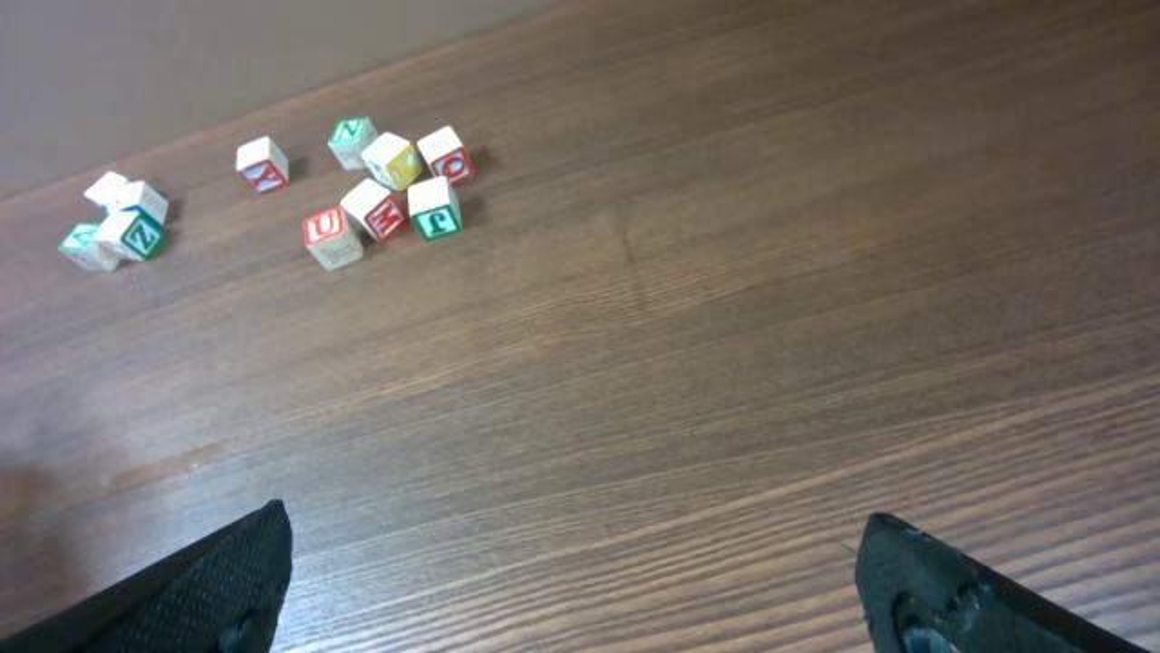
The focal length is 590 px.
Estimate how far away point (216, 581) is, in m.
0.076
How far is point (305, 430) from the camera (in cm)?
37.3
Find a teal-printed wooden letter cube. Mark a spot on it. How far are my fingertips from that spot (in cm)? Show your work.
Where the fingertips would meet: pixel (573, 540), depth ≈ 9.5 cm
Teal-printed wooden letter cube: pixel (432, 200), depth ≈ 42.0 cm
Forward = object depth − fingertip depth = 42.0 − 9.5 = 32.5 cm
Right of the fingertips ≈ -10.1 cm
Down from the fingertips ≈ -12.3 cm
Straight-line distance = √(forward² + right² + down²) = √(32.5² + (-10.1)² + (-12.3)²) = 36.2 cm
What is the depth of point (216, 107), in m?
0.576
